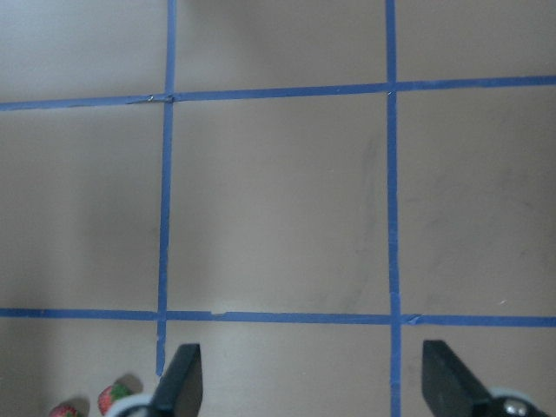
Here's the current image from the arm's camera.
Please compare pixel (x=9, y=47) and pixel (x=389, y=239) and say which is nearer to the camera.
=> pixel (x=389, y=239)
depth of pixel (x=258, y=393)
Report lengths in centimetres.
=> 41.4 centimetres
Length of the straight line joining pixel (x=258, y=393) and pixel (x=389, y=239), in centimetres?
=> 20.8 centimetres
